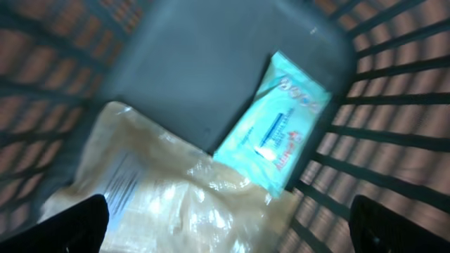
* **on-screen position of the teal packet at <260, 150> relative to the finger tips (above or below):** above
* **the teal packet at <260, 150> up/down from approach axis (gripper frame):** down by 54 millimeters
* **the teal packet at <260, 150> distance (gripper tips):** 148 millimeters
